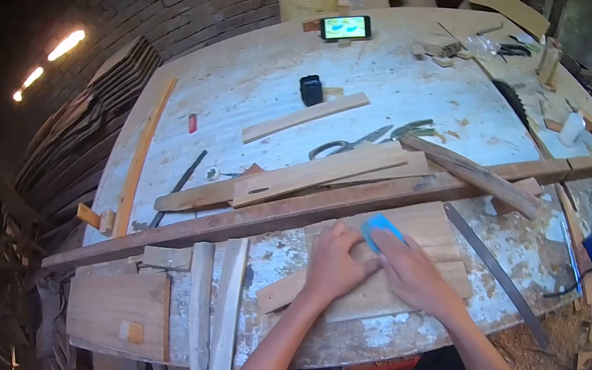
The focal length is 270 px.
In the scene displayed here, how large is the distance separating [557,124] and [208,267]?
2.901ft

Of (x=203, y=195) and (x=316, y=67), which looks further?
(x=316, y=67)

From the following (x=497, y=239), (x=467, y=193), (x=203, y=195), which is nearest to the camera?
(x=497, y=239)

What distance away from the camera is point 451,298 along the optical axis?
10.96 inches

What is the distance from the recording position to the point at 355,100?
0.63 m

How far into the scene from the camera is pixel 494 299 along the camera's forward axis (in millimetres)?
303

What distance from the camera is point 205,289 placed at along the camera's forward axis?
442 millimetres

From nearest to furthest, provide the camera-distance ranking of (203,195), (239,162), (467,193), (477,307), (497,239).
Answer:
1. (477,307)
2. (497,239)
3. (467,193)
4. (203,195)
5. (239,162)

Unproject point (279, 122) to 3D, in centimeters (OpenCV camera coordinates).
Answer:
(-4.1, -14.8, 63.6)

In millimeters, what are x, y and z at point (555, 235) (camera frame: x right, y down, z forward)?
(463, 73, 317)

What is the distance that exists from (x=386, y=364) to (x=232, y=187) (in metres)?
0.97

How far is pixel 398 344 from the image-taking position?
1.038ft

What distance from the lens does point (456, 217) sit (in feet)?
1.30

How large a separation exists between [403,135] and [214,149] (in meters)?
0.44

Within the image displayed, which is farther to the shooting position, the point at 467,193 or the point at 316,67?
the point at 316,67

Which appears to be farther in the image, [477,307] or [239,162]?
[239,162]

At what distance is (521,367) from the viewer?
2.251 ft

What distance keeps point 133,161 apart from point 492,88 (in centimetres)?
102.4

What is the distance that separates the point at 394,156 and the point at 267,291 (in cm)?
29.8

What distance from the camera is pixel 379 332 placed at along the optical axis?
0.34 metres

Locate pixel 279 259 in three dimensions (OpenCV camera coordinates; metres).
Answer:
(-0.029, 0.124, 0.446)

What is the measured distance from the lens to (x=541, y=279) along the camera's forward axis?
0.29 metres

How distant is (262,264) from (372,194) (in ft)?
0.72
